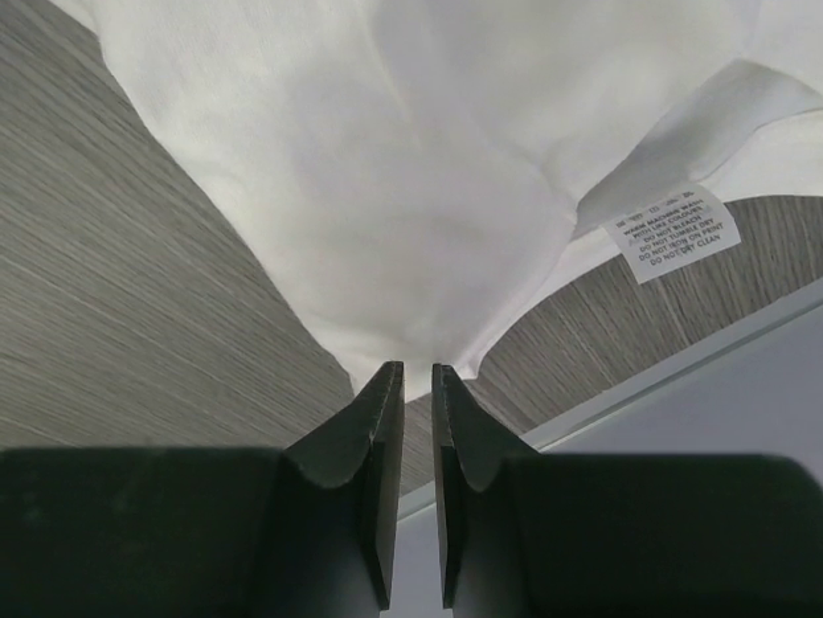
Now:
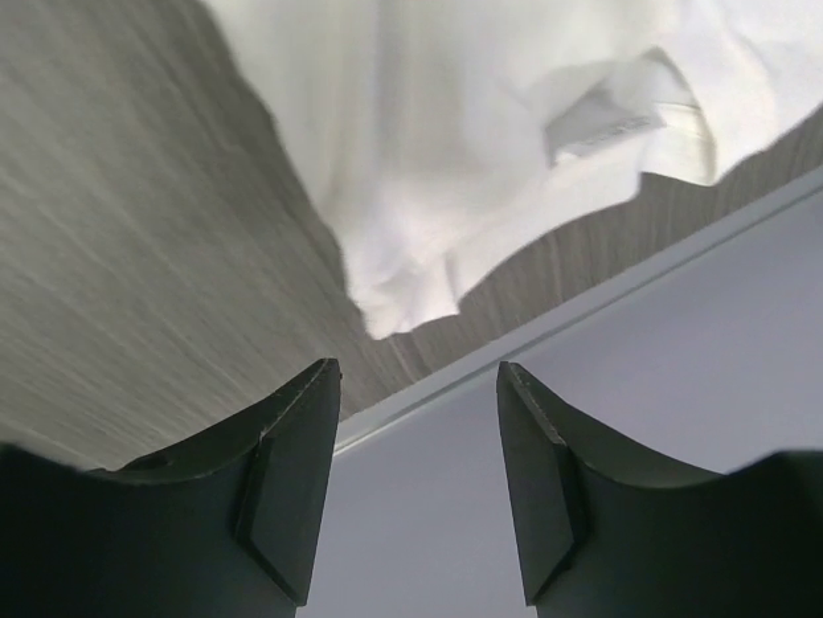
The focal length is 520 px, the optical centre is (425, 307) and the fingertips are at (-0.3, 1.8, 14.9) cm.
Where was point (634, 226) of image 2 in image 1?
[776, 253]
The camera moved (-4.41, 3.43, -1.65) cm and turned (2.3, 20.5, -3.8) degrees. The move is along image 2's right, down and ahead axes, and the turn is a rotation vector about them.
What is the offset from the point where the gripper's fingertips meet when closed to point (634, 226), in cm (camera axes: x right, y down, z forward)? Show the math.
Match in image 1: (776, 253)
Lens distortion: small
Corrected for the turn = (776, 253) rotated by (-2.3, -20.5, 3.8) degrees = (551, 295)
Parallax in x = 551 − 634 = -83 px
Pixels from centre = 551 − 425 = 126 px
Depth = (focal length × move right − pixels from centre × move ahead) / parallax = (520 × (-4.41) − 126 × (-1.65)) / (-83) = (-2293.2 − (-207.9)) / (-83) = -2085.3 / (-83) = 25.1 cm
Right of the camera = (x − centre x) × depth / focal length = (634 − 425) × 25.1 / 520 = 10.1 cm
Down from the camera = (y − centre y) × depth / focal length = (226 − 307) × 25.1 / 520 = -3.9 cm
From the fingertips = (right, down, depth) − fingertips = (10.1, -3.9, 25.1) − (-0.3, 1.8, 14.9) = (10.4, -5.7, 10.2) cm
Between the fingers? no
